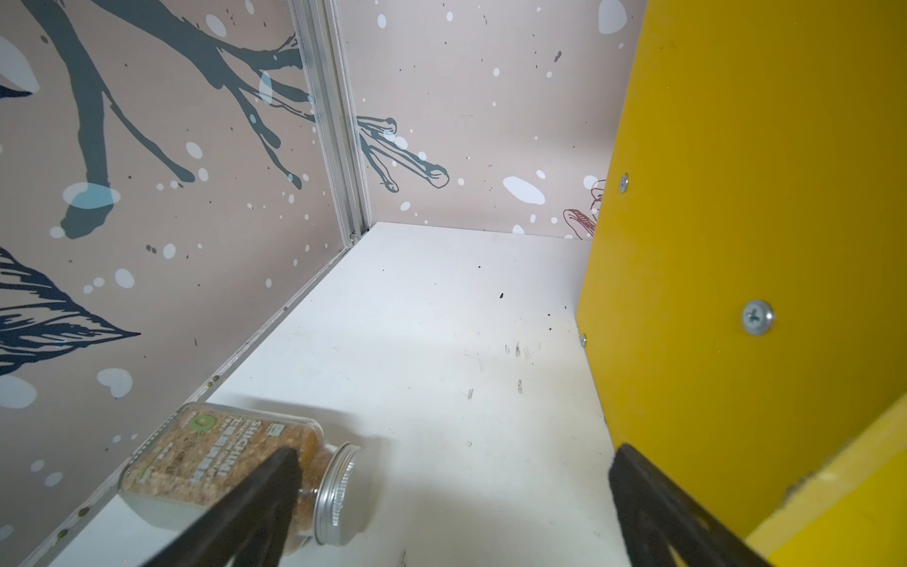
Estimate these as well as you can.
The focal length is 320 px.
how far sideways is the brownish bottle at x=221, y=451 from the tool tip
I need it in inches. Tell me briefly.
=> For the brownish bottle at x=221, y=451: 4.6 in left.
how much further does the gripper need to advance to be level with the brownish bottle at x=221, y=451
I need it in inches. Tell me briefly.
=> It's 1.9 in.
